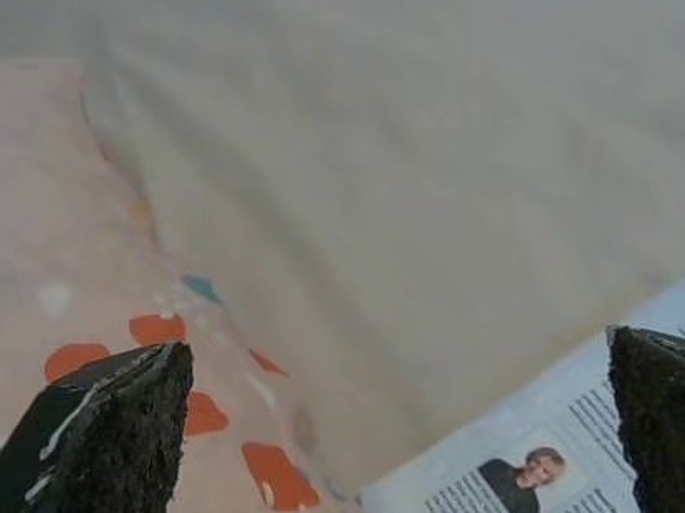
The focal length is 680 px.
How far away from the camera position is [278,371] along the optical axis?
337 millimetres

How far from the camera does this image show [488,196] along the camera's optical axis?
41.5 centimetres

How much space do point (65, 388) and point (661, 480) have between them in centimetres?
7.8

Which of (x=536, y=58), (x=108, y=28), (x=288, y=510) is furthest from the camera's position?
(x=108, y=28)

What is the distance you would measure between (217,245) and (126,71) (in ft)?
0.778

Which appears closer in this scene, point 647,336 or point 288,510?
point 647,336

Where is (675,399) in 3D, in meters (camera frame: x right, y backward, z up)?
(0.042, -0.086, -0.018)

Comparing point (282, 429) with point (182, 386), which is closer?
point (182, 386)

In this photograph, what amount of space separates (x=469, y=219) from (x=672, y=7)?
24.4cm

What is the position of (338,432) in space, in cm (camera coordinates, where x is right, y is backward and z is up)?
(-0.2, -33.2, -8.7)

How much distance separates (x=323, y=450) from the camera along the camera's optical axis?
1.072 feet

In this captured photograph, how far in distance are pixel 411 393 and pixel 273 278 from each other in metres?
0.115

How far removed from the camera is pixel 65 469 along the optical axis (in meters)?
0.066

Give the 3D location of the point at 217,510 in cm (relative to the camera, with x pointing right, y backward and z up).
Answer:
(-3.7, -19.8, -7.5)

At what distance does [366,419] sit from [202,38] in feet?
1.305

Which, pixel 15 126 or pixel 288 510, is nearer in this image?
pixel 288 510

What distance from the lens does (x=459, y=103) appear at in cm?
47.7

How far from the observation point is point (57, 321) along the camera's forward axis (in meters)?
0.235

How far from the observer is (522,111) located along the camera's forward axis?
0.457 meters

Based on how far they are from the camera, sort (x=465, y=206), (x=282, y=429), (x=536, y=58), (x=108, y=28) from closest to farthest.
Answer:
(x=282, y=429) < (x=465, y=206) < (x=536, y=58) < (x=108, y=28)

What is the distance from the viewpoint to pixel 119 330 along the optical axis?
0.240 meters

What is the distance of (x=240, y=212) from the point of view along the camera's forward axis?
0.449 metres

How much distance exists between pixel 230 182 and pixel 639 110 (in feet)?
0.883
